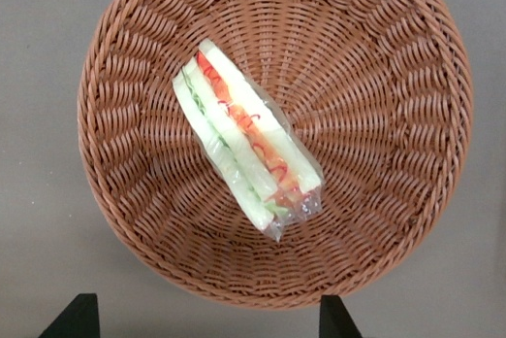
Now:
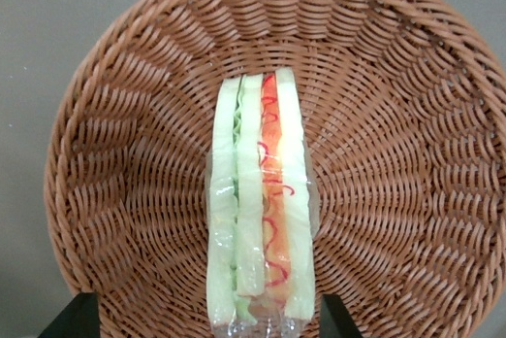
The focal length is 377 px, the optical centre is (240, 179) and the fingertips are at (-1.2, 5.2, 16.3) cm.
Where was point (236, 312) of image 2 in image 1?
[270, 212]
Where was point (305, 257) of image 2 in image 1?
[290, 149]
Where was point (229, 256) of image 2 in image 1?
[245, 184]
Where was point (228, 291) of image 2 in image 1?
[256, 204]
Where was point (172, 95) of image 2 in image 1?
[149, 117]
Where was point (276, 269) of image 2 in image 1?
[277, 169]
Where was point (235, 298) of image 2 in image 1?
[264, 205]
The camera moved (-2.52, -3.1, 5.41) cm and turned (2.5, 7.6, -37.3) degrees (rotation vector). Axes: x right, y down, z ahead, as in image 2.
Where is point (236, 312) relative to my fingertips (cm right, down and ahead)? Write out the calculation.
Same point in image 1: (270, 212)
Lens distortion: small
With the camera's turn undone = (270, 212) rotated by (-2.5, -7.6, 37.3) degrees = (192, 223)
Disparity in y = 223 - 312 = -89 px
Pixels from centre = 223 - 179 = 44 px
Depth = (focal length * move down - pixels from centre * move ahead) / disparity = (377 * (-3.1) - 44 * 5.41) / (-89) = (-1168.7 - 238.04) / (-89) = -1406.74 / (-89) = 15.8 cm
Right of the camera = (x - centre x) * depth / focal length = (236 - 240) * 15.8 / 377 = -0.2 cm
Down from the camera = (y - centre y) * depth / focal length = (312 - 179) * 15.8 / 377 = 5.6 cm
Offset = (right, down, depth) - fingertips = (-0.2, 5.6, 15.8) - (-1.2, 5.2, 16.3) = (1.0, 0.4, -0.5) cm
Between the fingers? yes
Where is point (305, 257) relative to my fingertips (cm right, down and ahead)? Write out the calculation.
Same point in image 1: (290, 149)
Lens distortion: small
With the camera's turn undone = (290, 149) rotated by (-2.5, -7.6, 37.3) degrees = (246, 185)
Disparity in y = 185 - 257 = -72 px
Pixels from centre = 185 - 179 = 6 px
Depth = (focal length * move down - pixels from centre * move ahead) / disparity = (377 * (-3.1) - 6 * 5.41) / (-72) = (-1168.7 - 32.46) / (-72) = -1201.16 / (-72) = 16.7 cm
Right of the camera = (x - centre x) * depth / focal length = (305 - 240) * 16.7 / 377 = 2.9 cm
Down from the camera = (y - centre y) * depth / focal length = (257 - 179) * 16.7 / 377 = 3.5 cm
Offset = (right, down, depth) - fingertips = (2.9, 3.5, 16.7) - (-1.2, 5.2, 16.3) = (4.1, -1.7, 0.4) cm
Between the fingers? maybe
